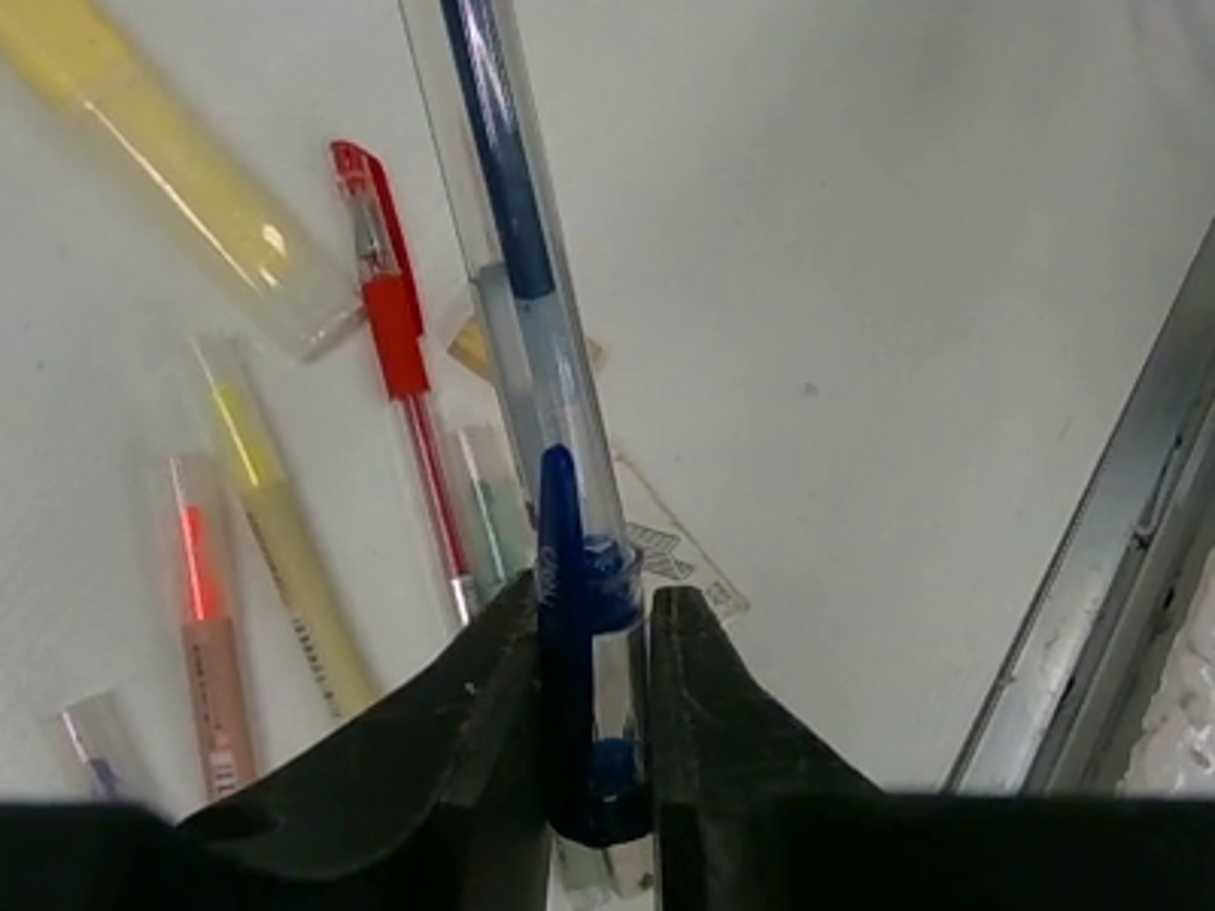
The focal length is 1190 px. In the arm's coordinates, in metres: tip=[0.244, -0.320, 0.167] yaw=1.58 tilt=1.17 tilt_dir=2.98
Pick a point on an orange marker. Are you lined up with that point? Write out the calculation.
Orange marker: at (211, 645)
Going straight down, the gripper lands at: (395, 681)
Gap right in the picture ≈ -0.042 m
Gap up in the picture ≈ 0.006 m
Picture right, in the arm's axes = (cos(yaw), sin(yaw)) = (cos(1.58), sin(1.58)) = (-0.009, 1.000)
Picture up, in the arm's axes = (-sin(yaw), cos(yaw)) = (-1.000, -0.009)
Move = gap right × picture right + gap up × picture up = -0.042 × (-0.009, 1.000) + 0.006 × (-1.000, -0.009) = (-0.006, -0.042) m
Goal = tip + move = (0.244, -0.320) + (-0.006, -0.042) = (0.238, -0.362) m
Distance to move = √((-0.006)² + (-0.042)²) = 0.042 m
Lined up (within 0.02 m)? 0.042 ≥ 0.02, so no
